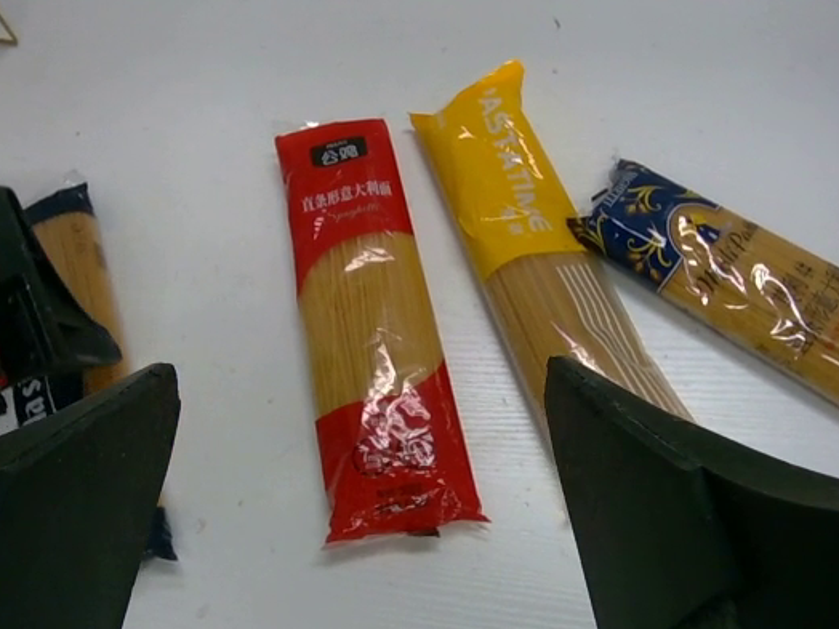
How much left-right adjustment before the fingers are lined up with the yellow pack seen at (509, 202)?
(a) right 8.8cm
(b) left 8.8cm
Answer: (a)
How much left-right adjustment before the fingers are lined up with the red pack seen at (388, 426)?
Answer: Right 0.9cm
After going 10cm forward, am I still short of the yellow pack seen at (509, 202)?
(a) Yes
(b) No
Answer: (a)
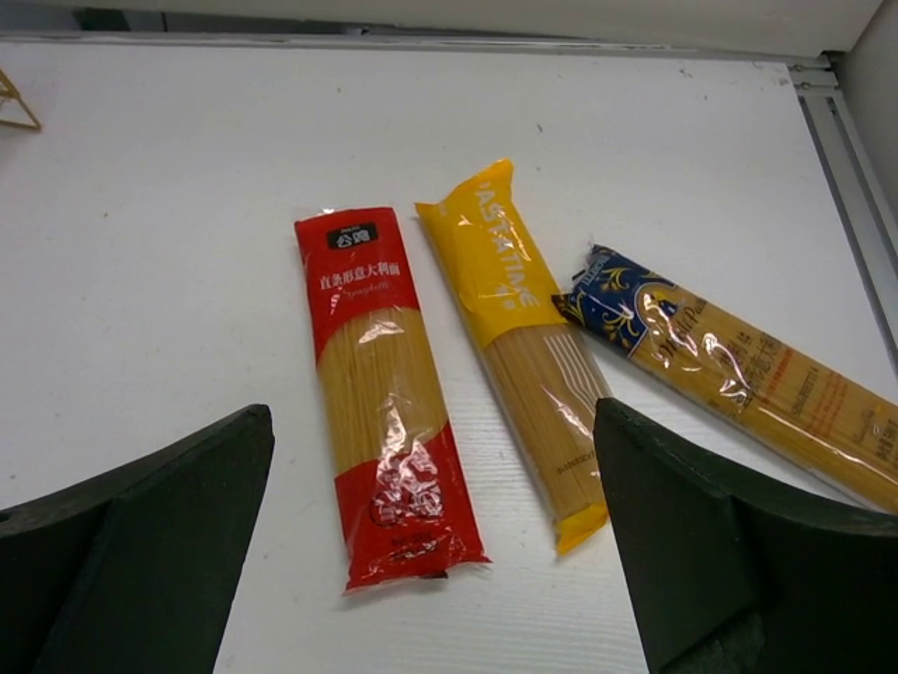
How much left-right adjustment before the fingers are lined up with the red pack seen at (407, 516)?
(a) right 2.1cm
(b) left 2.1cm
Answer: (b)
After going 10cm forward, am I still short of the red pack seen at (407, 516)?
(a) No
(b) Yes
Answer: (a)
